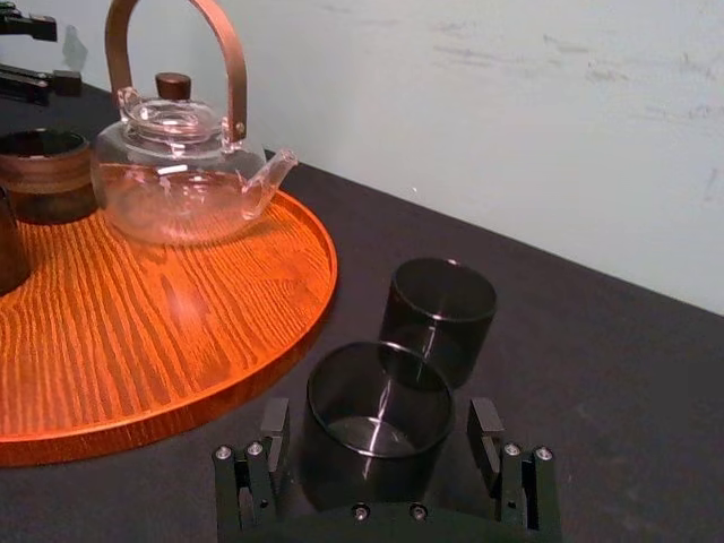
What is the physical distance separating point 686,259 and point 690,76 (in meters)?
0.158

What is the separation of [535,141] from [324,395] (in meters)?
0.337

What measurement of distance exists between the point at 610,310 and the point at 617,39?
22.6 centimetres

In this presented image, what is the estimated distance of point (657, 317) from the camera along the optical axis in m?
0.382

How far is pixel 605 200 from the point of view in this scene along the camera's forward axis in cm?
41.9

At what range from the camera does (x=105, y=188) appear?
347mm

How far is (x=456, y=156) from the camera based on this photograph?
1.565ft

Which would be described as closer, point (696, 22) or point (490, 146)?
point (696, 22)

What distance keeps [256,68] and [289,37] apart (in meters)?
0.066

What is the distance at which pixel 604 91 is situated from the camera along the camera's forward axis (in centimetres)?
38.4

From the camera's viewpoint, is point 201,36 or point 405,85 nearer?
point 405,85

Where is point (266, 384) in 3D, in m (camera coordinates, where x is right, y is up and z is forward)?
(-0.057, -0.061, 0.259)

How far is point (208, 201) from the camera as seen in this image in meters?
0.351

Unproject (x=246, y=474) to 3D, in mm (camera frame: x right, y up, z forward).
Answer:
(-40, -67, 151)

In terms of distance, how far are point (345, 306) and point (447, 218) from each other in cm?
20.4

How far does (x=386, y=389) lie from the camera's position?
236 mm

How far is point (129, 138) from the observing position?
346 millimetres

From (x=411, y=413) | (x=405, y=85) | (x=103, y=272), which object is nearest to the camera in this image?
(x=411, y=413)

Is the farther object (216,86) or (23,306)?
(216,86)

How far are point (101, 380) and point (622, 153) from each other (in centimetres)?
44.1

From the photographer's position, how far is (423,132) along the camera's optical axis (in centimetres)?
48.4

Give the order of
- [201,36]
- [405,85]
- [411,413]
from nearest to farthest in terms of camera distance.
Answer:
1. [411,413]
2. [405,85]
3. [201,36]

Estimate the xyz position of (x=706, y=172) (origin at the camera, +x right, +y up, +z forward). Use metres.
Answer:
(0.288, 0.089, 0.371)
